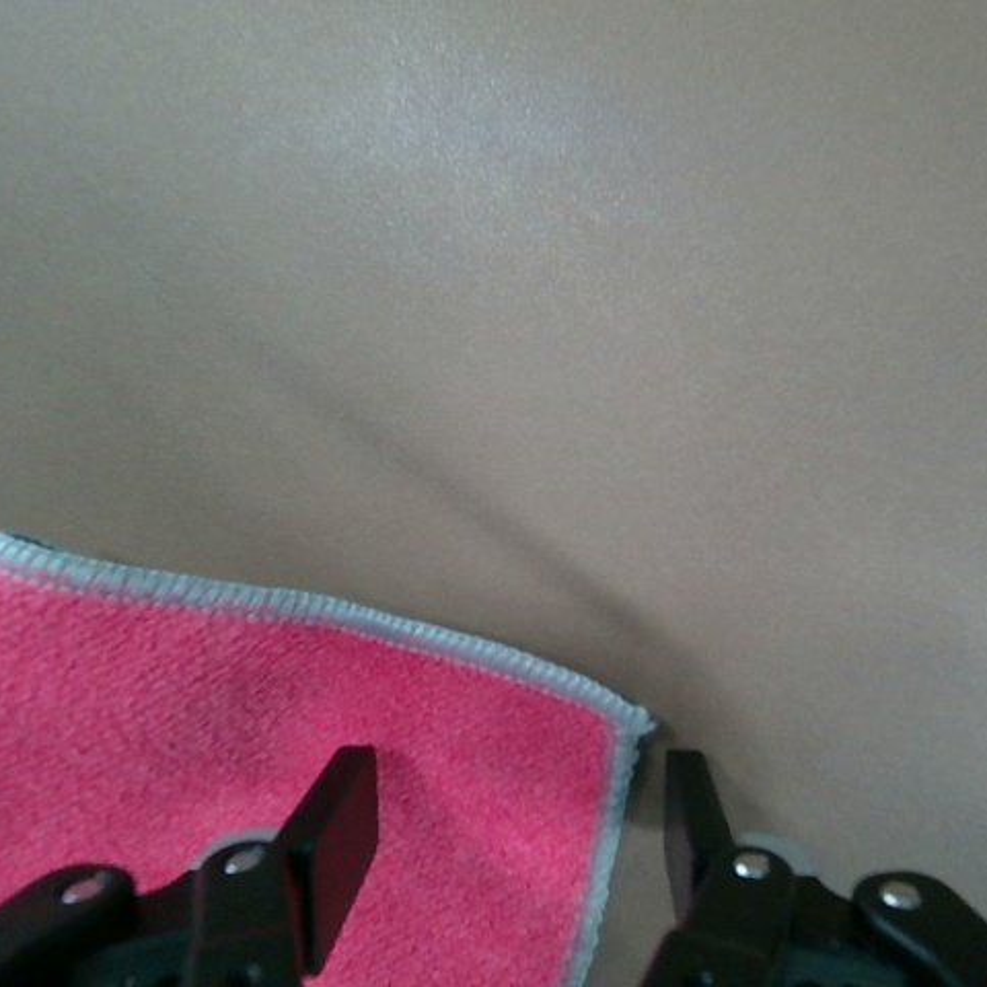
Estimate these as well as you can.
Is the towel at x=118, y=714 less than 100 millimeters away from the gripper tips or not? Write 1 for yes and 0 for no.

1

